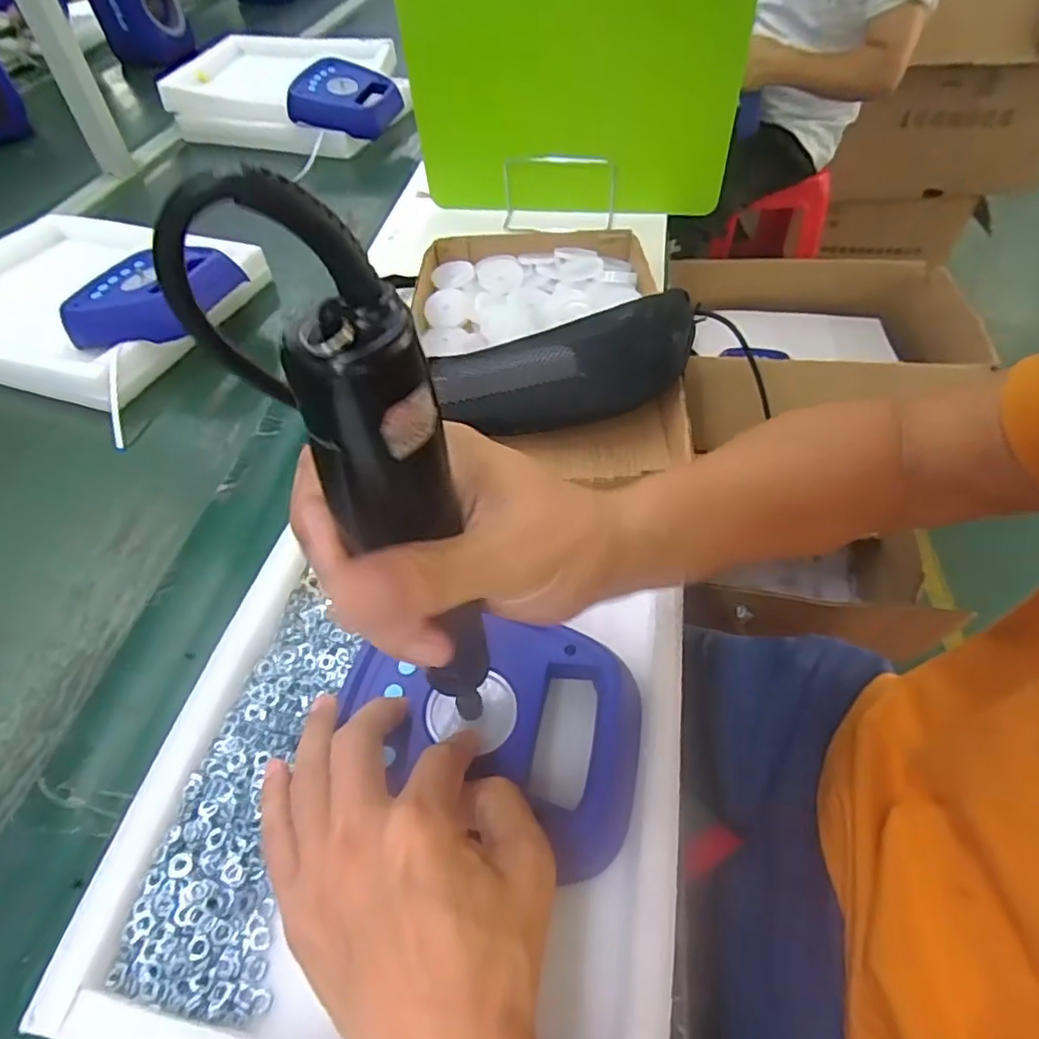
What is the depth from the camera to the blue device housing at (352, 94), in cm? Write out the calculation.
Edges: (290, 83), (402, 112)
Actual span parallel to the image plane ≈ 19.3 cm
Apparent span = √((402 - 290)² + (112 - 83)²) = 116 px
Focal length ≈ 600 px
Depth = focal length × actual span / apparent span = 600 × 19.3 / 116 = 99.8 cm
